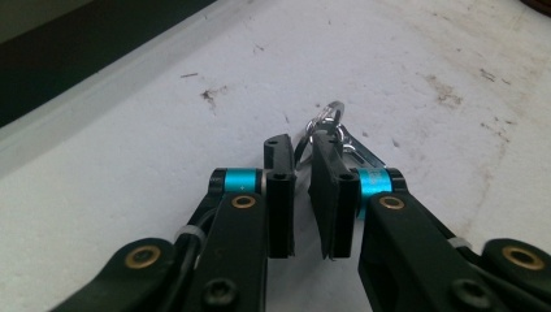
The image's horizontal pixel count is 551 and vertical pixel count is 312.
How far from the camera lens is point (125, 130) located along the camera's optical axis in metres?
0.122

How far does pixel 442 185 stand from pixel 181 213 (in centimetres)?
10.7

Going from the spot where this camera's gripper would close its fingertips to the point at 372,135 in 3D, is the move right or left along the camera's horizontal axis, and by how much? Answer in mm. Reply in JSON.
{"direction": "right", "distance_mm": 34}

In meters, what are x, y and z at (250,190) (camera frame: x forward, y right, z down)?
(0.081, -0.007, 0.010)

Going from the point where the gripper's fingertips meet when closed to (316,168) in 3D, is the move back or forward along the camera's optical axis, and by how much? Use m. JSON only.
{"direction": "back", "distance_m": 0.022}

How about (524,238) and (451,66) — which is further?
(451,66)

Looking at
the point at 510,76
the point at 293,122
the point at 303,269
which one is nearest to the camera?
the point at 303,269

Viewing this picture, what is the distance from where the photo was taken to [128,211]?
0.346ft

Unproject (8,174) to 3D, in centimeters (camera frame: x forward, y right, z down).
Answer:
(11.0, -10.5, 0.7)

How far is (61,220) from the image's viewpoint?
10.3cm

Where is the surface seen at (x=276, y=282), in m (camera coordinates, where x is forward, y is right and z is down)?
(0.097, 0.000, 0.043)

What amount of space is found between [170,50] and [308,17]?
0.081m

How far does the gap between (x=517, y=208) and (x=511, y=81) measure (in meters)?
0.075

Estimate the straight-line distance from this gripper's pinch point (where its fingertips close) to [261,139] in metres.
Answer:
0.024

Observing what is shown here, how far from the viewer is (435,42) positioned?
0.528ft

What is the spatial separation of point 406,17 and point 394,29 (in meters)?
0.015

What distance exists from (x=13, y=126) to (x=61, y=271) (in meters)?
0.070

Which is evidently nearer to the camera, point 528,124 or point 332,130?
point 332,130

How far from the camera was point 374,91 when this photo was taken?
5.53 inches

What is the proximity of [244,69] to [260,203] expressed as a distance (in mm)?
92

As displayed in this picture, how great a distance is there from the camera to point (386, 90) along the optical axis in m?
0.141

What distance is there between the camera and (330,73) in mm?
145

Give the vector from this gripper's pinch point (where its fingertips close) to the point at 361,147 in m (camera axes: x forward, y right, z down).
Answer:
(0.003, 0.026, -0.011)

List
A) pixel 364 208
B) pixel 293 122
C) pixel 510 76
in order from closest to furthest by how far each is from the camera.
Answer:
pixel 364 208
pixel 293 122
pixel 510 76

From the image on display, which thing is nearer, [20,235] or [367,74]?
[20,235]

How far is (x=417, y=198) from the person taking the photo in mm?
114

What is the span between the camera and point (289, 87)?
13.9 cm
